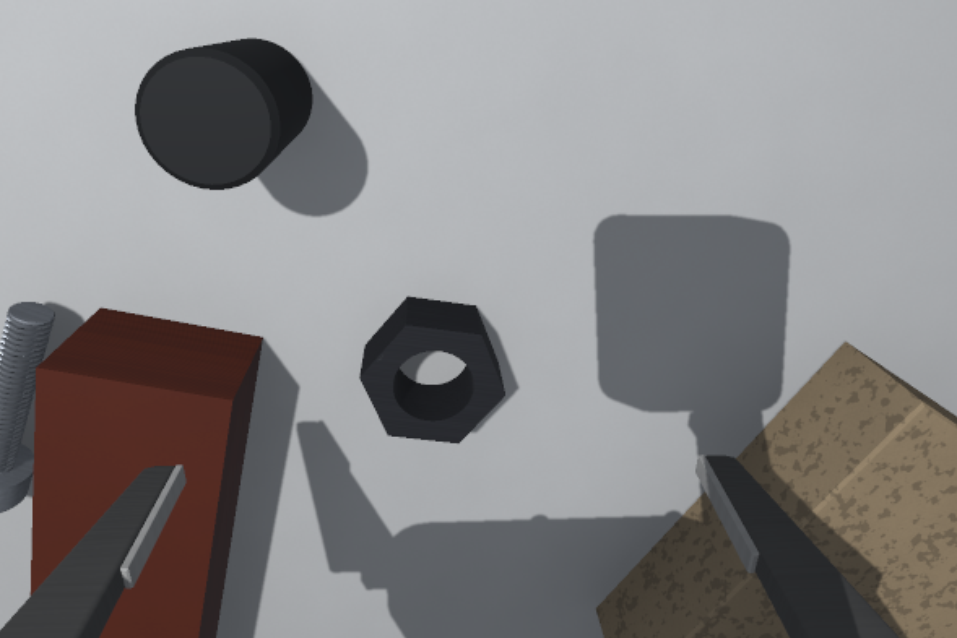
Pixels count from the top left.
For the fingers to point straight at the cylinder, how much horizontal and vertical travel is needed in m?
Left by 0.038 m; up by 0.064 m.
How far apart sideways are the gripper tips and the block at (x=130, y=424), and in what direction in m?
Left by 0.070 m.
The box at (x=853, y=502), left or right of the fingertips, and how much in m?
Right by 0.103 m.
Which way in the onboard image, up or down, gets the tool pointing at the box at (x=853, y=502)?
Down.
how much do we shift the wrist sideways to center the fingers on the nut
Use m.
Left by 0.003 m.
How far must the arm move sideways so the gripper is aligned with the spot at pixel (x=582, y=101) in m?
Right by 0.034 m.
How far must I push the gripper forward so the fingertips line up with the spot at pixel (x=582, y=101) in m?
0.060 m.
